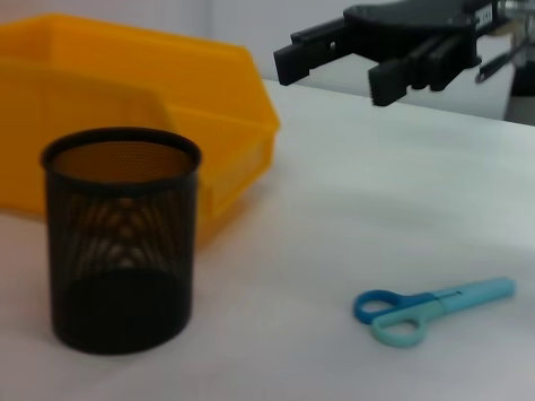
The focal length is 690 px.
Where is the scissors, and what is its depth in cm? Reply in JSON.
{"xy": [435, 304], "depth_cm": 44.2}
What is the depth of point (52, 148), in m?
0.377
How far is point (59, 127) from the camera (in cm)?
47.3
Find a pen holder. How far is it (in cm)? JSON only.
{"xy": [119, 238], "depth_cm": 36.1}
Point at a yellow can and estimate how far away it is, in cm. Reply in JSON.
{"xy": [137, 109], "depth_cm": 44.8}
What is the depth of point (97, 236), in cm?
35.8
